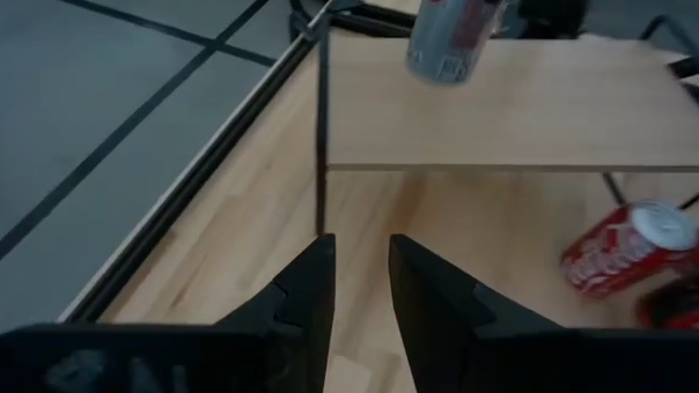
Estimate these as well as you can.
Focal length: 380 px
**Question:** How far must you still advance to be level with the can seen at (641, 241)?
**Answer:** 0.206 meters

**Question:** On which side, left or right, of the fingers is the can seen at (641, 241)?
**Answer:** right

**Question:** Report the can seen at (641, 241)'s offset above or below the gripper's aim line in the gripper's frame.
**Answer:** 0.105 meters down

